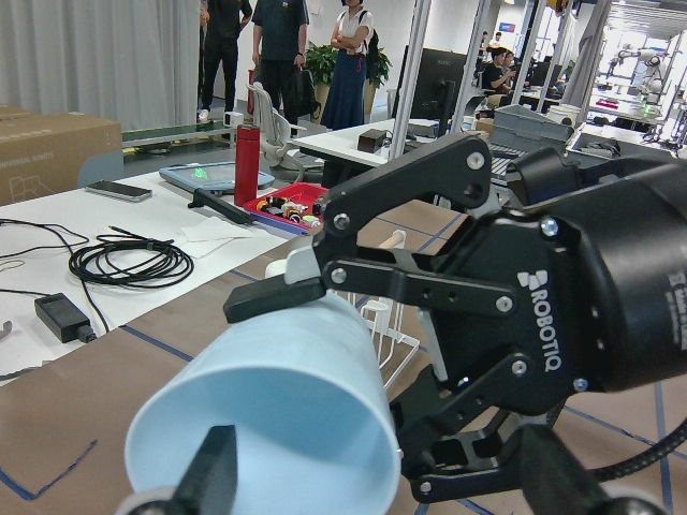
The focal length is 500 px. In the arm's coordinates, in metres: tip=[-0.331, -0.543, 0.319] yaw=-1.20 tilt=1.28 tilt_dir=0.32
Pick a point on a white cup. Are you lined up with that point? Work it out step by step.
White cup: pixel (308, 408)
Where the gripper would land if it went straight down: (384, 437)
Gap right in the image ≈ -0.025 m
Gap up in the image ≈ 0.041 m
Image right, in the arm's axes = (cos(yaw), sin(yaw)) = (cos(-1.20), sin(-1.20)) = (0.362, -0.932)
Image up, in the arm's axes = (-sin(yaw), cos(yaw)) = (0.932, 0.362)
Move = gap right · image right + gap up · image up = -0.025 · (0.362, -0.932) + 0.041 · (0.932, 0.362) = (0.029, 0.038) m
Goal = tip + move = (-0.331, -0.543) + (0.029, 0.038) = (-0.302, -0.505) m
Length of the move = √(0.029² + 0.038²) = 0.048 m
Lined up (within 0.02 m)? 0.048 ≥ 0.02, so no
